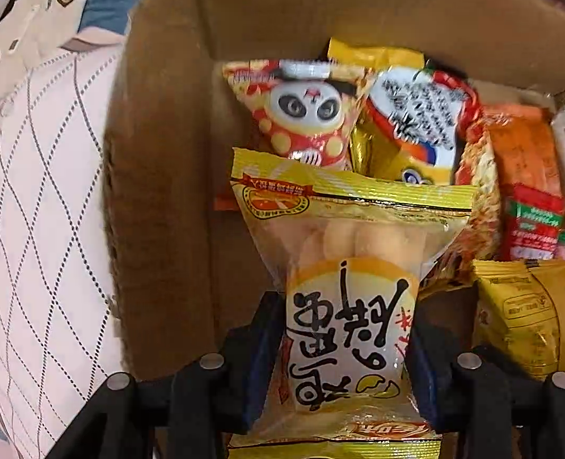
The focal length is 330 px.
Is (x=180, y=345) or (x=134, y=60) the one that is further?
(x=180, y=345)

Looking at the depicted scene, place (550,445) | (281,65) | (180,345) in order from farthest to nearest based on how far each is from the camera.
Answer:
(281,65) → (180,345) → (550,445)

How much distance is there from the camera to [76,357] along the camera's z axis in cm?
22.0

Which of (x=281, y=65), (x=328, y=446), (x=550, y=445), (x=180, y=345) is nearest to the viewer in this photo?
(x=550, y=445)

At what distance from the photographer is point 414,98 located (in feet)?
0.585

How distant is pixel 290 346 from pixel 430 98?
0.172m

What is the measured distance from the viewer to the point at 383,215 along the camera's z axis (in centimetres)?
9.8

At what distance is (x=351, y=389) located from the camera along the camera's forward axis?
0.087 metres

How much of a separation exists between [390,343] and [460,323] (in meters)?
0.149

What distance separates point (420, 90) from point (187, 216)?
0.159m

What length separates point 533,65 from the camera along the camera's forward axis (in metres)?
0.169

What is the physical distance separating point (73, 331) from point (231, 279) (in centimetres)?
15.5

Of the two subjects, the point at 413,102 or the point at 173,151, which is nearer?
the point at 173,151

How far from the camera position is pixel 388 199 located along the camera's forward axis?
101 mm

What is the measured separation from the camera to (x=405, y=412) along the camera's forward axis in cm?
8.6

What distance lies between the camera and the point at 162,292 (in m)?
0.124

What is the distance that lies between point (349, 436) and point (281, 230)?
72 mm

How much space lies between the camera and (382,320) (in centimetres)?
8.6

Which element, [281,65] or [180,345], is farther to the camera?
[281,65]

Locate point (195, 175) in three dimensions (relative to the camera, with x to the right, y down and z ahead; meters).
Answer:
(-0.048, -0.028, 0.170)

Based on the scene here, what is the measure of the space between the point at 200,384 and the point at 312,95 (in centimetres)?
13.7

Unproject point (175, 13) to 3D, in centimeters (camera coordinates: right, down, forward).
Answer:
(-5.2, -9.4, 11.6)

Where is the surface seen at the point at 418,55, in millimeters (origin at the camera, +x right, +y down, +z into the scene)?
(87, -117, 181)
